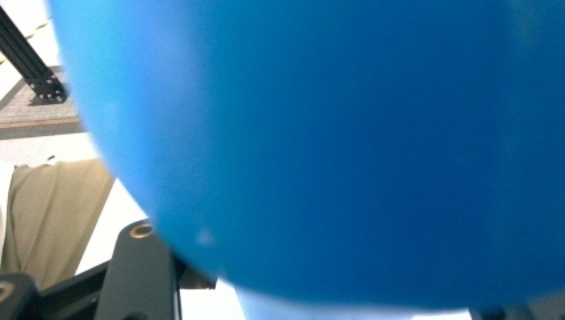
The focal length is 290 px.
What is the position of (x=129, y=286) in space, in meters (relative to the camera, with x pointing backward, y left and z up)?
(-0.061, 0.032, -0.027)

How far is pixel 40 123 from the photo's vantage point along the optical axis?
122.6cm

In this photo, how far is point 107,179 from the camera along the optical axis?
0.37m

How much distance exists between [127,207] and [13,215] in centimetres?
22.6

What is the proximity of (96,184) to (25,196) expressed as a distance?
6.9cm

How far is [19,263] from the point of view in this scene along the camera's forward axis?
0.31 meters

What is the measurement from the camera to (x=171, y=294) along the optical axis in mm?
59

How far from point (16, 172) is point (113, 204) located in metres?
0.26

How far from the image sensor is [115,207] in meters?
0.19

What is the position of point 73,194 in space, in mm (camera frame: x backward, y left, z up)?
(-345, 249, -41)

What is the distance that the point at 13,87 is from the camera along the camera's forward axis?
1.42 meters

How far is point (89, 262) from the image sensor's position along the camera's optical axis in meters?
0.17

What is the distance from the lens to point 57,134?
4.007 feet

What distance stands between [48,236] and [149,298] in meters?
0.35

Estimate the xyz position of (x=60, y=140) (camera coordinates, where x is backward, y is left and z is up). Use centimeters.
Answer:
(-119.2, 91.8, 7.9)

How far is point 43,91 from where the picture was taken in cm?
131.2
